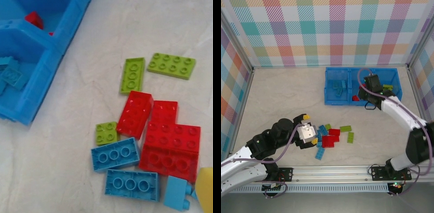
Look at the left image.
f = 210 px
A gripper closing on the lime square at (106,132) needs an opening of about 1.3 in.
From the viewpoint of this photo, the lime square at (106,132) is 12.0 in away.
